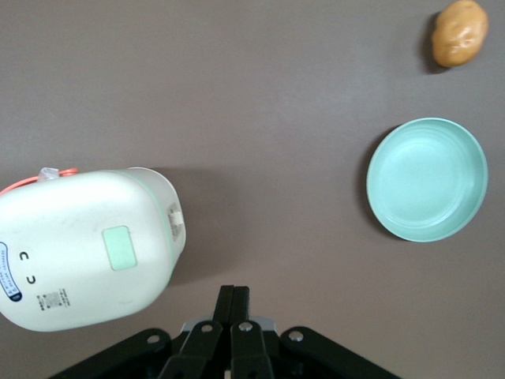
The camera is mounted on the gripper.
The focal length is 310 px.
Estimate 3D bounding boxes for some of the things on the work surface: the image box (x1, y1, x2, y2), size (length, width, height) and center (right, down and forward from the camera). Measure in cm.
turquoise plate: [367, 118, 488, 242], [19.3, 19.1, 2.3], [28.0, -1.4, 48.9] cm

